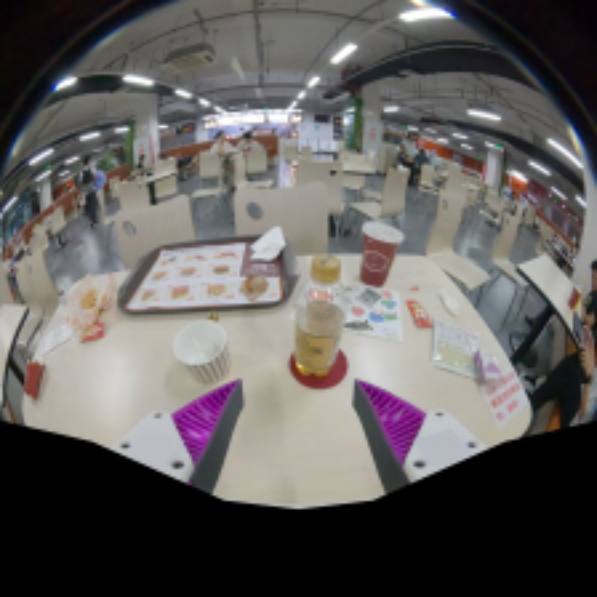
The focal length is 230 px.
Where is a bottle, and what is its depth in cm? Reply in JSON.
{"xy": [321, 318], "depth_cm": 23.8}
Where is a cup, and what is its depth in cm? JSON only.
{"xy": [201, 347], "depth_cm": 32.5}
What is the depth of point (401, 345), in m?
0.374
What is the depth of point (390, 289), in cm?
49.7
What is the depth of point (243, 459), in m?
0.225
